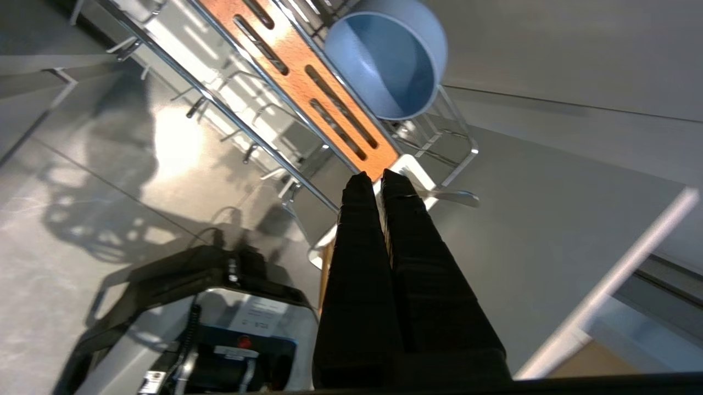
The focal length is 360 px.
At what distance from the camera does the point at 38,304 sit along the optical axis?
86.4cm

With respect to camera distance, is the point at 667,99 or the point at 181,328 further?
the point at 181,328

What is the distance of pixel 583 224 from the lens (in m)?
0.32

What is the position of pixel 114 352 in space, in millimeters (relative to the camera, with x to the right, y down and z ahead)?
(-476, 301, 715)

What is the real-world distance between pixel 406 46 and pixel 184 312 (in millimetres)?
656

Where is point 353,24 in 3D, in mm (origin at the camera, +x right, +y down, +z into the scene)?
(3, -188, 372)

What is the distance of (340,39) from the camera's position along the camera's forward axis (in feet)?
1.24

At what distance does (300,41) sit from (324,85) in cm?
4.6

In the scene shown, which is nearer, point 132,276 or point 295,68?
point 295,68

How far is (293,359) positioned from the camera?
0.87 meters

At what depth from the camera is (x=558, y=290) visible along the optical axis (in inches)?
11.65

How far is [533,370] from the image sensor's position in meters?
0.27

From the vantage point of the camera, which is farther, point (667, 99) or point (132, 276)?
point (132, 276)

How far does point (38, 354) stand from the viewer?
2.971 feet

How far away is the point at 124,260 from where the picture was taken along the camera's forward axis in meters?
0.91

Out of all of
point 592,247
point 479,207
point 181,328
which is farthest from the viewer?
point 181,328

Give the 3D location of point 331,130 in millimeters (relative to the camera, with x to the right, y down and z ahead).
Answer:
(-20, -75, 367)

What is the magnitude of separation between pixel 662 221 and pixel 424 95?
8.84 inches

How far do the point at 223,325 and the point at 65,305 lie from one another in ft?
1.53

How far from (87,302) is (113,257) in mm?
141

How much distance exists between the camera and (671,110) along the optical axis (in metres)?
0.32

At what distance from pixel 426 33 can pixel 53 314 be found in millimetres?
1079

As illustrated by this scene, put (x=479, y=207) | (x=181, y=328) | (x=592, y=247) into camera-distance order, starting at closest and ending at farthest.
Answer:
(x=592, y=247) < (x=479, y=207) < (x=181, y=328)
